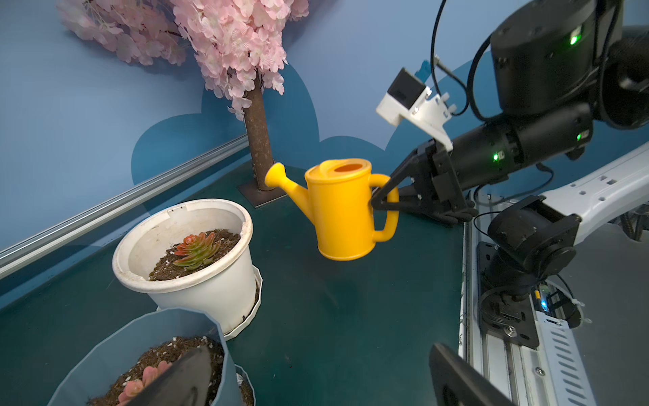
Input: From the jaws, how far left or right is the yellow watering can, in millimeters? Digits only. Use signs: + is right.
Output: 18
Input: up or down, end-effector frame, gripper line to the blue pot located at [113, 356], how far
I need it in millimeters. Digits only. Count down as positive.
Output: 120
Input: Current distance from fingertips to the white pot located at [217, 291], in millimeters? Digits only.
Output: 224
Input: For alignment with the blue pot located at [113, 356], is a left correction of the hand required?
Output: yes
Input: How far are the fingers' ends from the yellow handle, in millimeters? Digits only.
Output: 235
Input: How much more must the gripper move forward for its fingers to be level with the yellow watering can, in millimeters? Digits only.
Output: 207
